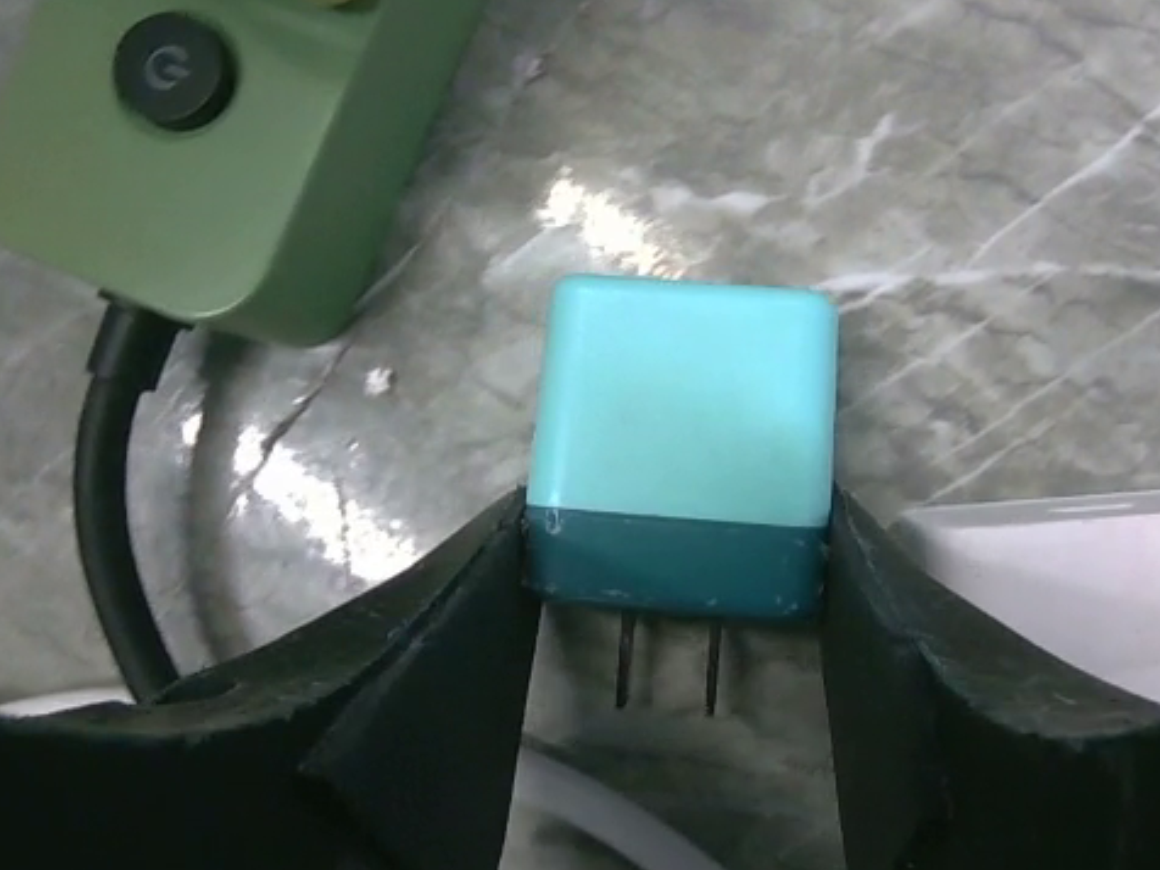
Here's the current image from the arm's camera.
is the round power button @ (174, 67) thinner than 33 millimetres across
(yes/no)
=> Yes.
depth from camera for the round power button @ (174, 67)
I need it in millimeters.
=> 126 millimetres.
